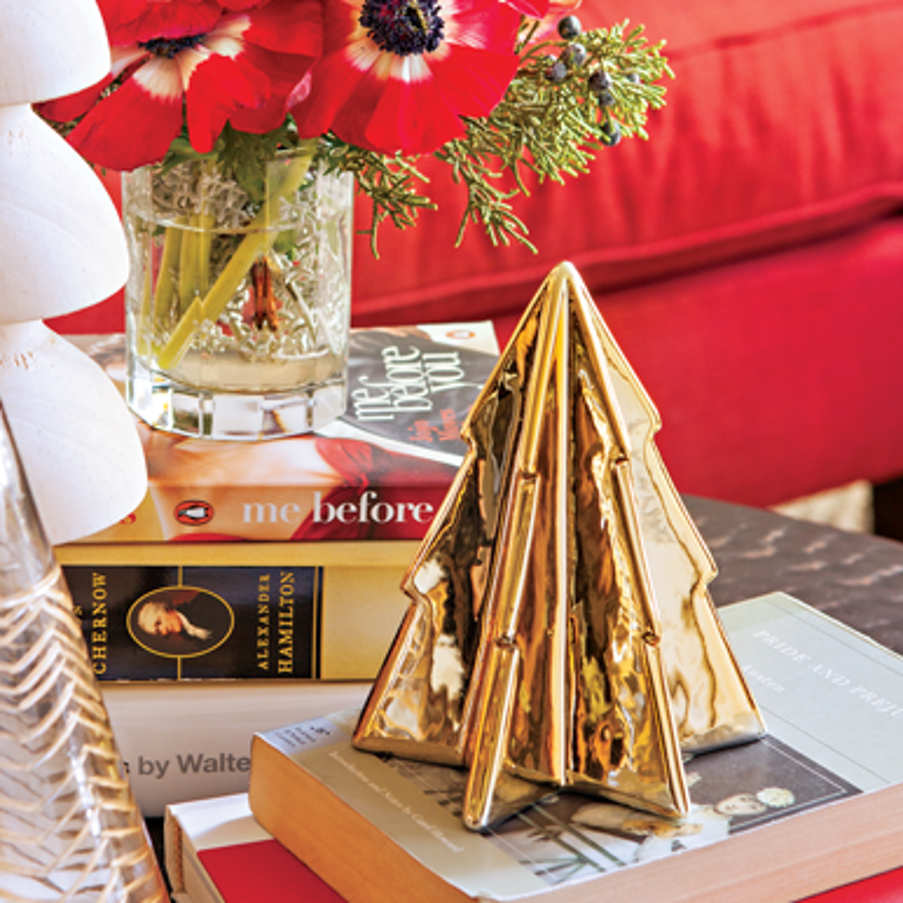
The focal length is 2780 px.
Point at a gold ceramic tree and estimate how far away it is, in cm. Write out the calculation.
Pixel: (562, 590)
Edges: (557, 787), (567, 263)
Size in the image = √((567 − 557)² + (787 − 263)²) = 524 px
Real size ≈ 16.9 cm
Depth = focal length × real size ÷ size in the image = 2780 × 16.9 ÷ 524 = 89.7 cm
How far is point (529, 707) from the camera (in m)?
0.885
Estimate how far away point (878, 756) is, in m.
0.907
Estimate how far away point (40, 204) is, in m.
0.920
